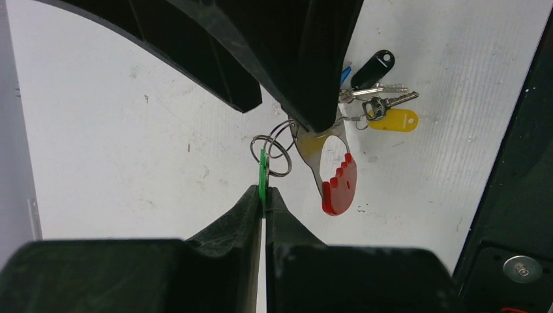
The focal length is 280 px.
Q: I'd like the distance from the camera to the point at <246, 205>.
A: approximately 0.113 m
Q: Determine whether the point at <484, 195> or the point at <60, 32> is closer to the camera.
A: the point at <484, 195>
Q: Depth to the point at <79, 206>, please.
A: approximately 0.508 m
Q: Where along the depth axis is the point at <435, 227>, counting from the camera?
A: approximately 0.301 m
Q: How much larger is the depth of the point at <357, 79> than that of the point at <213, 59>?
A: approximately 0.158 m
